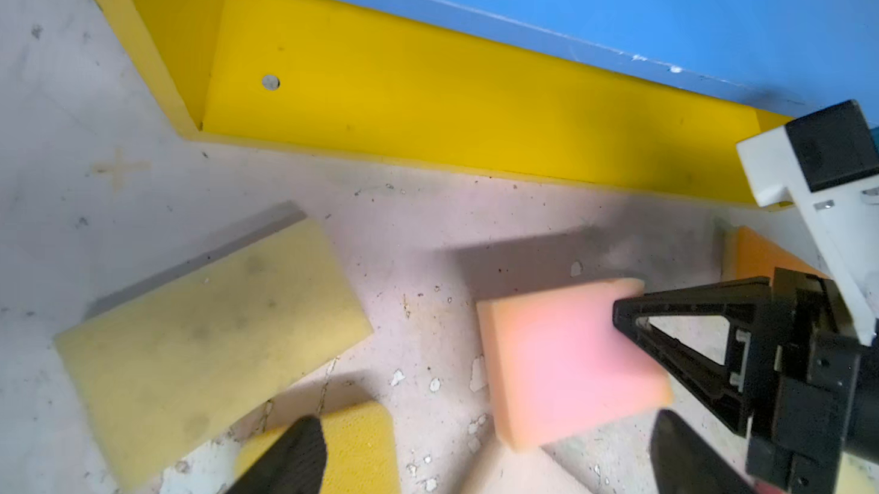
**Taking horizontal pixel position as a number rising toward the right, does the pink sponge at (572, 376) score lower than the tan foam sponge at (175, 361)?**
no

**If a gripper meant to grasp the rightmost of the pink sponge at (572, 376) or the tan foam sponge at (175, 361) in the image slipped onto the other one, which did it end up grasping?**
the tan foam sponge

